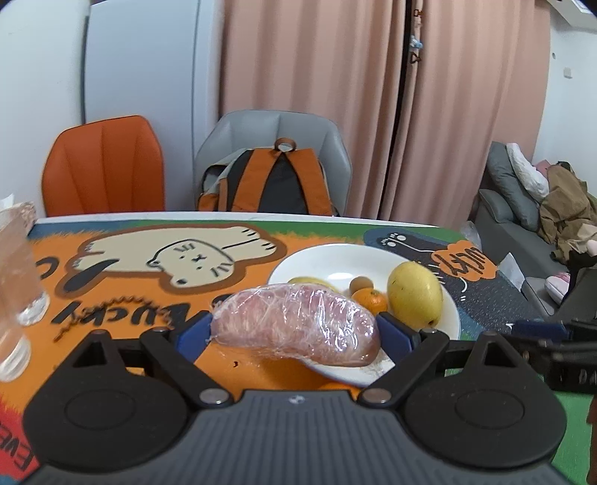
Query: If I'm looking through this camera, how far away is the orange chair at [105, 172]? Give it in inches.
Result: I'd say 32.0 in.
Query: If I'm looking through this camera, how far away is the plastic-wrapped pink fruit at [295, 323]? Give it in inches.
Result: I'd say 5.3 in.
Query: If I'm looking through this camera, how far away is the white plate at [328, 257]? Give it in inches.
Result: I'd say 13.5 in.
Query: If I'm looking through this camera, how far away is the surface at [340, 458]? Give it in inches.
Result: I'd say 1.6 in.
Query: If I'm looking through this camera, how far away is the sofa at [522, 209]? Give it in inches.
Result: I'd say 57.5 in.
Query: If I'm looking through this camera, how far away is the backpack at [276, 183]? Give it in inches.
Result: I'd say 28.5 in.
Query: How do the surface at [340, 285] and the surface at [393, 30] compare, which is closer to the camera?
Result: The nearer one is the surface at [340, 285].
